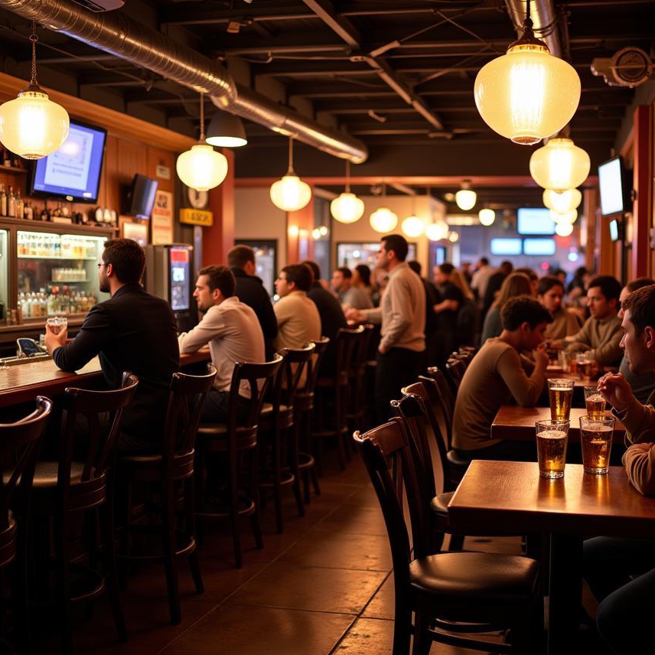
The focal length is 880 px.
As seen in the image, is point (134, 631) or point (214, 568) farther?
point (214, 568)

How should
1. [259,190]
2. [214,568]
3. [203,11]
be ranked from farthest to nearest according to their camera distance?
[259,190] → [203,11] → [214,568]

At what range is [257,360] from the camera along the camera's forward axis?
5124mm

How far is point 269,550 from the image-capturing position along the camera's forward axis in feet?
15.5

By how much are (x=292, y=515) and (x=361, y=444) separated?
3052mm

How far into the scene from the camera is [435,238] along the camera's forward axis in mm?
16658

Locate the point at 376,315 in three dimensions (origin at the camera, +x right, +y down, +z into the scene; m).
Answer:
(0.53, -0.13, 9.54)

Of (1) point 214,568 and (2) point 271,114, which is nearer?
(1) point 214,568

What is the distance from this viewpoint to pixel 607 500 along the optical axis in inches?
95.1

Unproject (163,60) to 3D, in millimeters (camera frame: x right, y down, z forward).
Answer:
(-1094, -1782, 5898)

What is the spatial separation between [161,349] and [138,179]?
18.7ft

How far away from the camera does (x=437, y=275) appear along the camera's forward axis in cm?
1190

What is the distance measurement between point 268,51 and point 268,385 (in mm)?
3392

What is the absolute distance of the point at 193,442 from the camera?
13.6ft

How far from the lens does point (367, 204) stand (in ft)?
59.9

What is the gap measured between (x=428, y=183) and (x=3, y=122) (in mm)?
10148

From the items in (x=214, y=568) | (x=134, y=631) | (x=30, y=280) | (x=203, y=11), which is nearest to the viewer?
(x=134, y=631)

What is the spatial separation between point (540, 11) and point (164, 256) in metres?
5.56

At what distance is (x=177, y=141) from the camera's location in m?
10.4

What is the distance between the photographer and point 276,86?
374 inches

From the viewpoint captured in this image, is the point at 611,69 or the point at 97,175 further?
the point at 97,175

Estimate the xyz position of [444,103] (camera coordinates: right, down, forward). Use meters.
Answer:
(1.37, -2.63, 10.36)

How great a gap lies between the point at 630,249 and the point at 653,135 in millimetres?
1919
